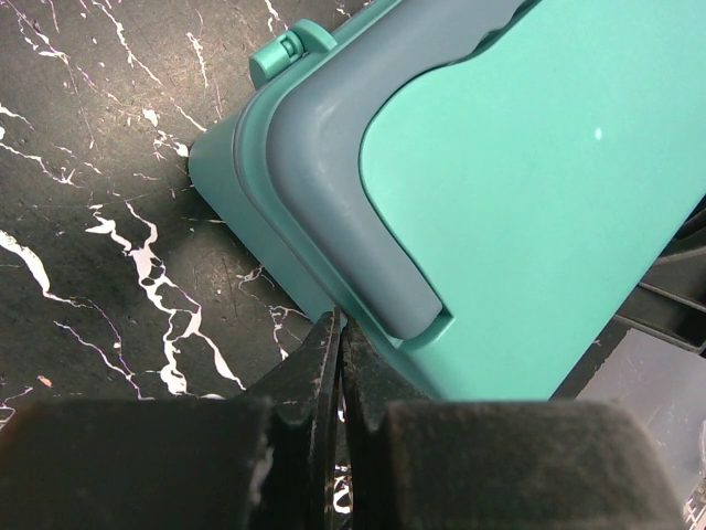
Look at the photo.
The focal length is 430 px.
Pixel 298,95 and pixel 141,82: distance? In cm, please. Answer in JSON.
=> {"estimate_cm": 15.6}
Pixel 512,358 and pixel 72,191: distance? In cm, please. Answer in JSON.
=> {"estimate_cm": 21.4}
Pixel 524,495 and pixel 470,272: distance? In cm, please. Answer in JSON.
=> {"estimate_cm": 10.9}
What's the extra depth of pixel 298,95 beyond pixel 524,495? In cm, please. Answer in JSON.
=> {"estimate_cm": 7.4}
Compared with pixel 141,82, is pixel 512,358 closer to the camera? Answer in JSON.
=> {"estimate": true}
